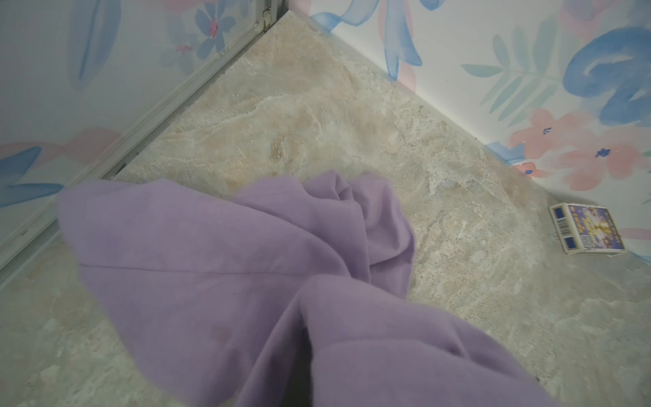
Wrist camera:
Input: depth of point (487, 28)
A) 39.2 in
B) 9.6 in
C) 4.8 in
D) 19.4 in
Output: B)
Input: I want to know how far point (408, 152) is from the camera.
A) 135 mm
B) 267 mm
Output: B)
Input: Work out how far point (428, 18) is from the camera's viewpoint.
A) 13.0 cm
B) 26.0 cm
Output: B)
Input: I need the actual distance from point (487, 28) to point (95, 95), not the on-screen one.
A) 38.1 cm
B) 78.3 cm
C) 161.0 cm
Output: A)
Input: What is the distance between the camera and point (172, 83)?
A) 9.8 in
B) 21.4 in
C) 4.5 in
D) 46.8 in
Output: A)
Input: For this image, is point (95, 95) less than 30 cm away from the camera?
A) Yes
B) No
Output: A)
